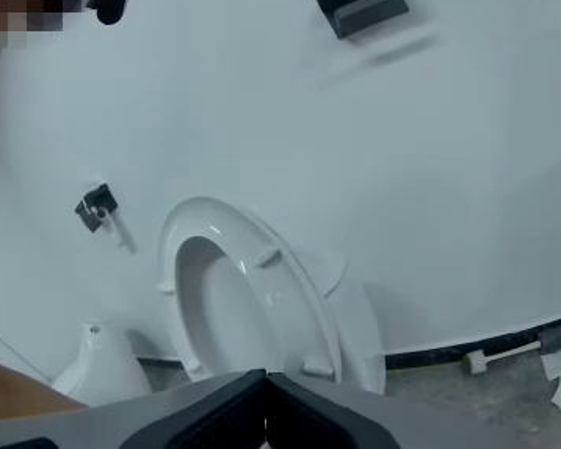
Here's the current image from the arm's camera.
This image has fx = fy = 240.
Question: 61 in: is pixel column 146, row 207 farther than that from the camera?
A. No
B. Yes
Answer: A. No

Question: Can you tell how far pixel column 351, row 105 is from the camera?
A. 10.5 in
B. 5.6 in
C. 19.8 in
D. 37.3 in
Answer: C. 19.8 in

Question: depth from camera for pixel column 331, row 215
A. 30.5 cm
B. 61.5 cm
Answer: B. 61.5 cm

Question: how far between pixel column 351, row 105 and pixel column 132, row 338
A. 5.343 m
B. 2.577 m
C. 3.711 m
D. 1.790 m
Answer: D. 1.790 m

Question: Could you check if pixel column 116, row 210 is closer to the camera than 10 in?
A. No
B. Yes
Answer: A. No

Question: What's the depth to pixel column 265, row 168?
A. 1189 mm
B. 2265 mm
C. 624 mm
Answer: C. 624 mm

